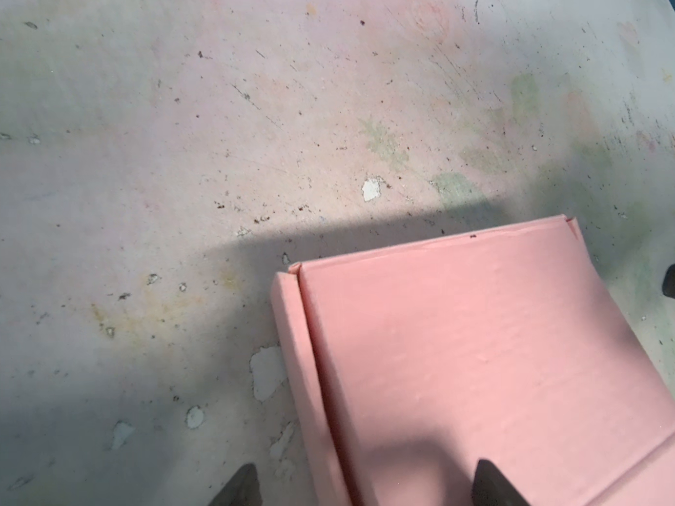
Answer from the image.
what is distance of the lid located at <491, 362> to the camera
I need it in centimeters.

The lid located at <491, 362> sits about 11.1 cm away.

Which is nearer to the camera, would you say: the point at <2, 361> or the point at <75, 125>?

That's the point at <2, 361>.

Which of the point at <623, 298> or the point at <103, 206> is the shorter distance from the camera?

The point at <103, 206> is closer.

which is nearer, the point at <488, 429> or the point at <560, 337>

The point at <488, 429>, I think.

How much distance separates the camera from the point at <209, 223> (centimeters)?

Depth: 15.1 cm.

